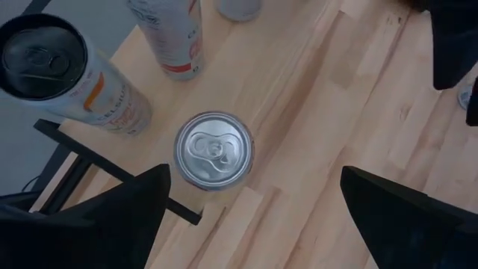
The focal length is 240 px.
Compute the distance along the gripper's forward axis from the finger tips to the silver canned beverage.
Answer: 6.7 cm
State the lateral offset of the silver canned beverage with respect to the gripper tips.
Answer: left: 2.9 cm
